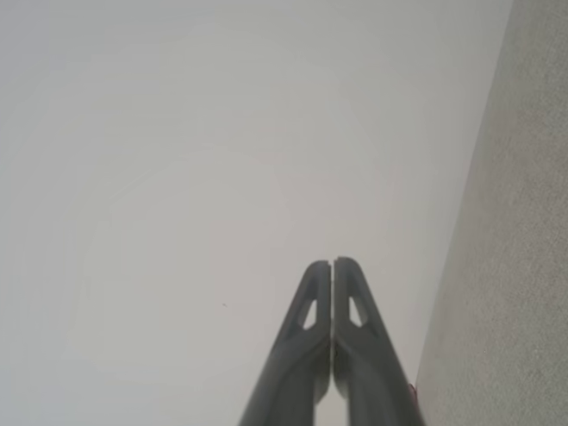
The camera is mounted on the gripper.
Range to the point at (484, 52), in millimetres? Approx. 462 millimetres
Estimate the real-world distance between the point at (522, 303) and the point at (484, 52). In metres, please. Approx. 0.312 metres
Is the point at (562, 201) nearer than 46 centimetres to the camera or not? Yes
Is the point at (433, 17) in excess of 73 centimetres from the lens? No
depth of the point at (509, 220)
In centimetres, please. Approx. 31.2 centimetres
